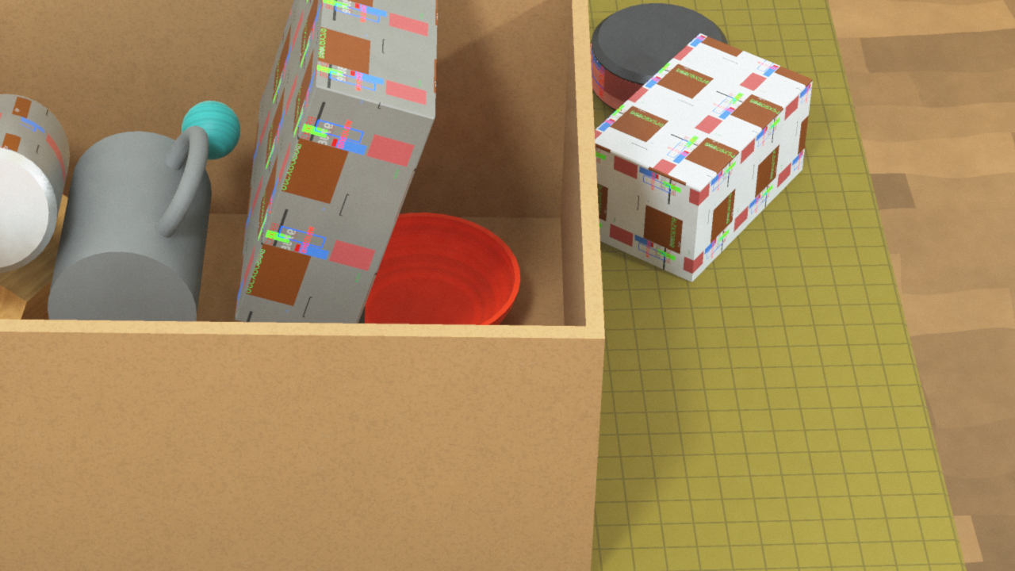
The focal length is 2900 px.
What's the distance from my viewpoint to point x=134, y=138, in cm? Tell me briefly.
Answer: Estimated at 155 centimeters.
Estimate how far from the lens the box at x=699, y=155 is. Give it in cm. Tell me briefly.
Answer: Maybe 165 centimeters.
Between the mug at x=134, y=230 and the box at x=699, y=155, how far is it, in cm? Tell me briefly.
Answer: ~35 centimeters
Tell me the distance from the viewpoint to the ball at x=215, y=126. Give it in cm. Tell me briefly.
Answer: Its depth is about 155 centimeters.
